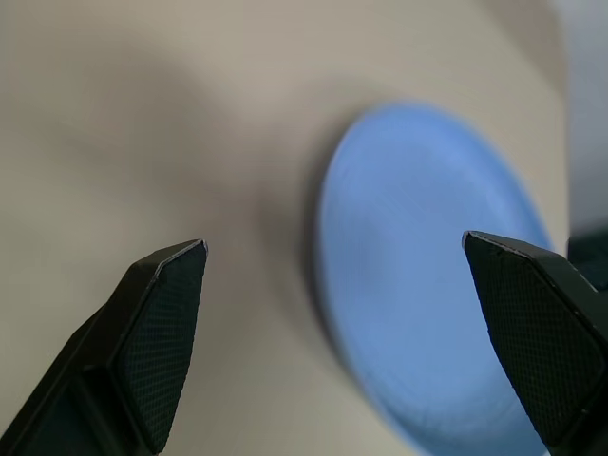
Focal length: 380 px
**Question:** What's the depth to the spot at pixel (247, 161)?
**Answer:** approximately 177 mm

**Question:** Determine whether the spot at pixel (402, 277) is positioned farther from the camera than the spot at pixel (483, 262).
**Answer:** yes

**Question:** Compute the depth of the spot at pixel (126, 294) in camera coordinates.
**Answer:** approximately 68 mm

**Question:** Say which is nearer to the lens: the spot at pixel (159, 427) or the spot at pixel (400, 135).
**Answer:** the spot at pixel (159, 427)

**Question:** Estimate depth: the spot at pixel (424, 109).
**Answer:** approximately 248 mm

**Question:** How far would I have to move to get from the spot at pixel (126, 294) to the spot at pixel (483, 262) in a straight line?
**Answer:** approximately 82 mm

